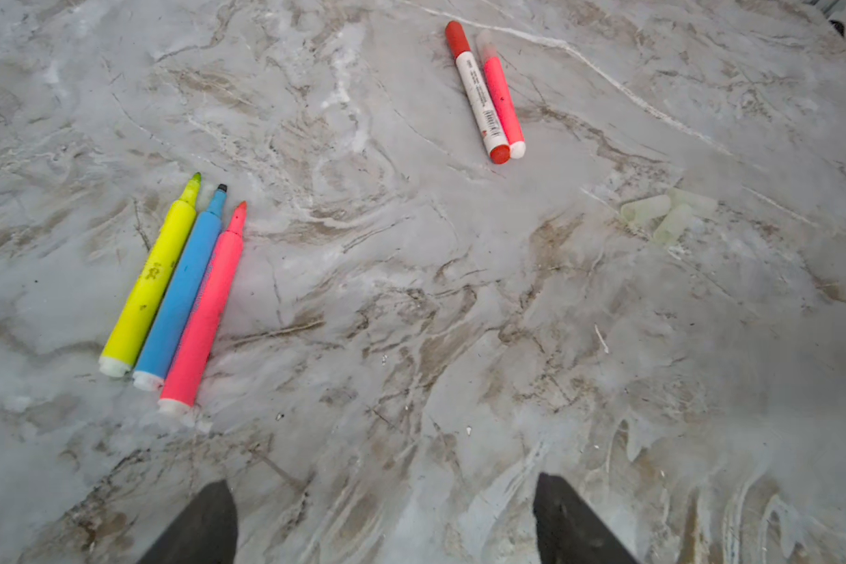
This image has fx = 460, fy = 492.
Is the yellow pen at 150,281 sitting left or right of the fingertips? left
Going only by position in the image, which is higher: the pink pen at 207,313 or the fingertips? the pink pen at 207,313
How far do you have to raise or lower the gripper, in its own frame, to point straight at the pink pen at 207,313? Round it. down: 0.05 m
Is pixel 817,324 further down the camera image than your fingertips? no
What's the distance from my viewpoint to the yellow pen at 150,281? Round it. roughly 0.25 m
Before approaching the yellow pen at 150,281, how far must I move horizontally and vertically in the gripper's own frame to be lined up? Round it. left: 0.13 m, down: 0.04 m
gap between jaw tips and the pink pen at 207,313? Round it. roughly 0.18 m
